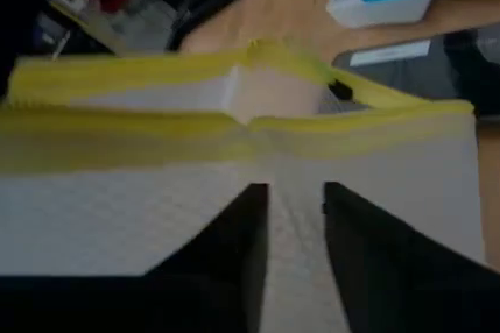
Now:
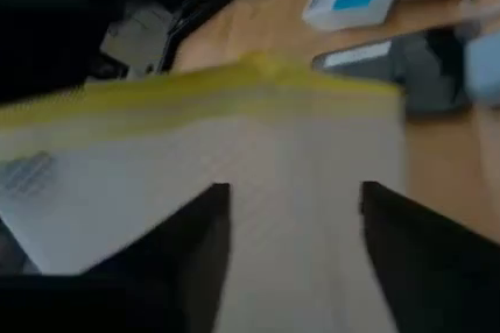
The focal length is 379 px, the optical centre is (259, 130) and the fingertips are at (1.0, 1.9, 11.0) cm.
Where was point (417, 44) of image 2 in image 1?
[464, 44]
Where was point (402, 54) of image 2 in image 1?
[443, 55]
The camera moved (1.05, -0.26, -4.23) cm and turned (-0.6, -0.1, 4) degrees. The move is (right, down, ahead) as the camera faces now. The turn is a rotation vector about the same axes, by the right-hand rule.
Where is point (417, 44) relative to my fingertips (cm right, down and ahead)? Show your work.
Same point in image 1: (464, 44)
Lens distortion: small
Without the rotation = (464, 44) rotated by (0.6, 0.1, -4) degrees = (459, 26)
Shift in x = 459 − 417 = 42 px
Pixels from centre = 459 − 259 = 200 px
Depth = (focal length × move right − pixels from centre × move ahead) / shift = (379 × 1.05 − 200 × (-4.23)) / 42 = (397.95 − (-846)) / 42 = 1243.95 / 42 = 29.6 cm
Right of the camera ≈ 12.5 cm
Down from the camera ≈ -6.7 cm
From the fingertips = (right, down, depth) − fingertips = (12.5, -6.7, 29.6) − (1.0, 1.9, 11.0) = (11.5, -8.6, 18.6) cm
Between the fingers? no
